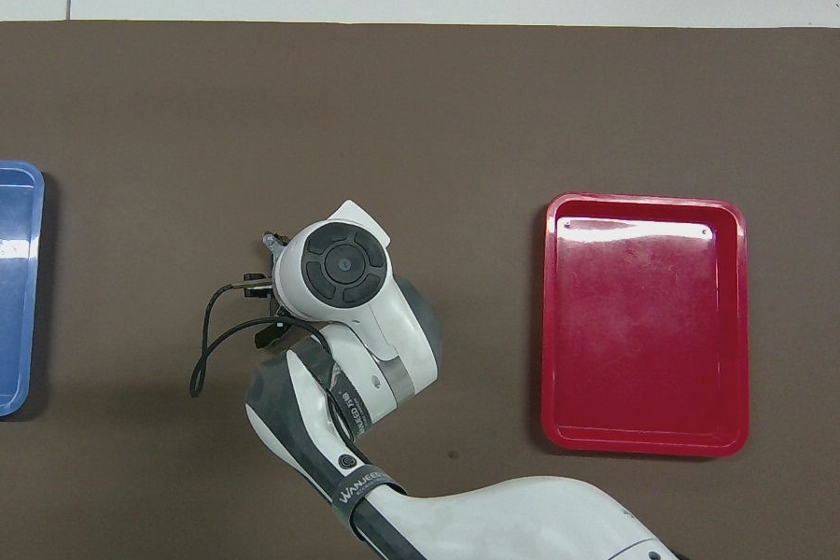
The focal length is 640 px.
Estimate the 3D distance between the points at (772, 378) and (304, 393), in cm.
68.4
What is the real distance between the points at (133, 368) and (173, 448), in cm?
11.8
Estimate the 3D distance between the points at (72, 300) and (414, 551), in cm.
60.5
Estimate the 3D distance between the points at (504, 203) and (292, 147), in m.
0.30
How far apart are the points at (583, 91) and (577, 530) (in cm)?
68.5
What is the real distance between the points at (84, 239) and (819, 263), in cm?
99.1
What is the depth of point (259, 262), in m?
0.87
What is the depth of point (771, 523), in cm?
81.9
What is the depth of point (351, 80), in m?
0.89
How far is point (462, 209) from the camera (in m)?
0.87
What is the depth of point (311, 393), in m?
0.52
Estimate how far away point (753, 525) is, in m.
0.82
